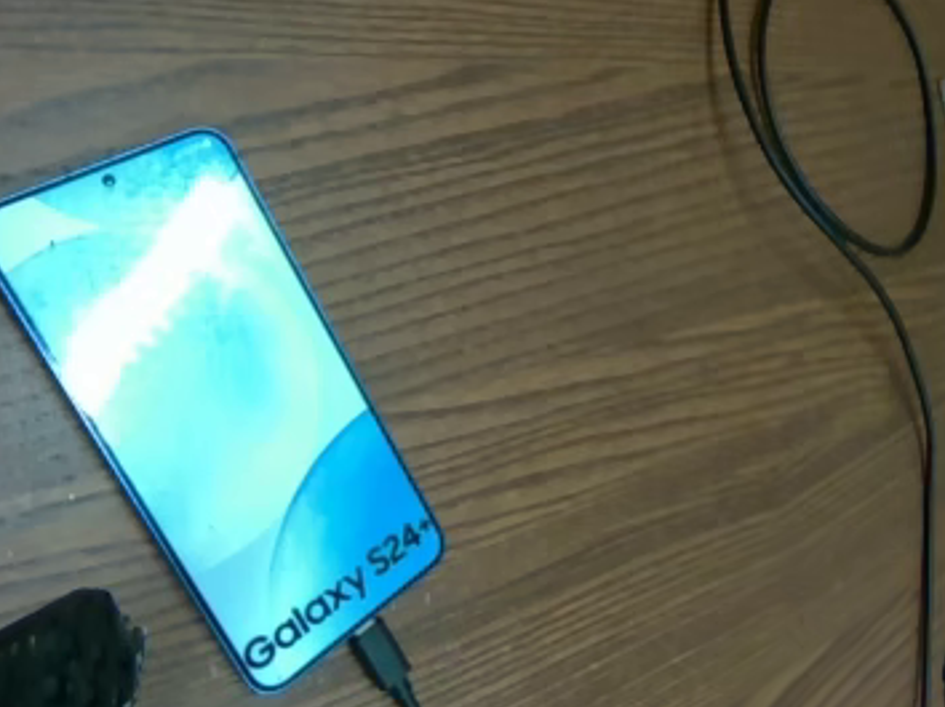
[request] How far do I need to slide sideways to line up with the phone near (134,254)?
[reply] Left by 11.8 cm
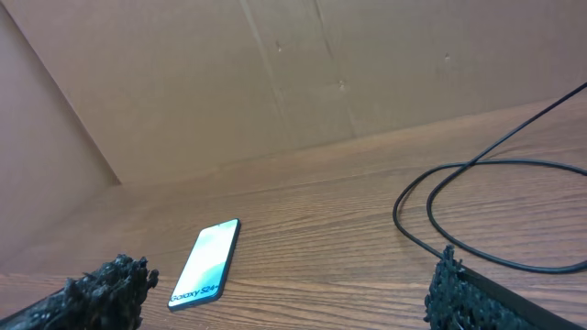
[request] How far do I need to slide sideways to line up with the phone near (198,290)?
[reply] Left by 12.0 cm
